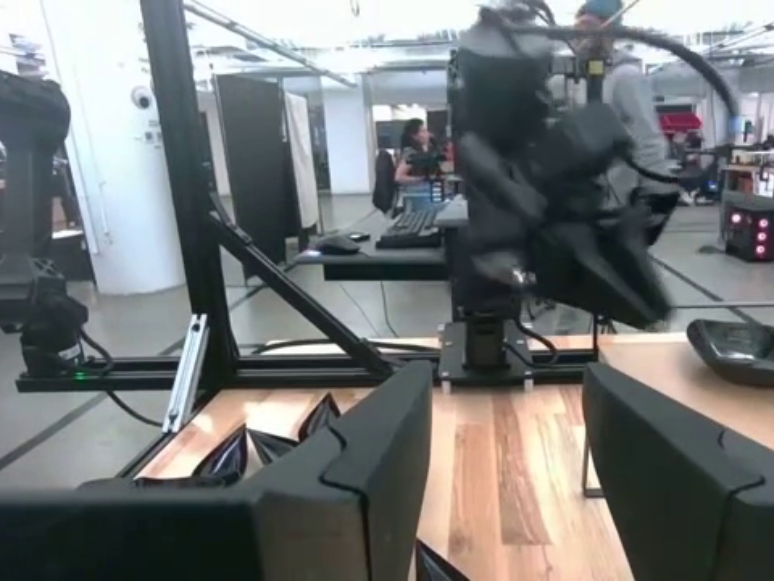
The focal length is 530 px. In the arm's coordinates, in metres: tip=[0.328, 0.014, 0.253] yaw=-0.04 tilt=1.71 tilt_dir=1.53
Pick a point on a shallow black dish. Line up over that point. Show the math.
Shallow black dish: pixel (760, 355)
Spot straight below the gripper: below the picture
Gap right in the picture ≈ 0.212 m
Gap up in the picture ≈ 0.270 m
Picture right, in the arm's axes = (cos(yaw), sin(yaw)) = (cos(-0.04), sin(-0.04)) = (0.999, -0.040)
Picture up, in the arm's axes = (-sin(yaw), cos(yaw)) = (0.040, 0.999)
Move = gap right · picture right + gap up · picture up = 0.212 · (0.999, -0.040) + 0.270 · (0.040, 0.999) = (0.223, 0.261) m
Goal = tip + move = (0.328, 0.014) + (0.223, 0.261) = (0.551, 0.275) m
Length of the move = √(0.223² + 0.261²) = 0.343 m
Lined up before moving (within 0.02 m)? 0.343 ≥ 0.02, so no
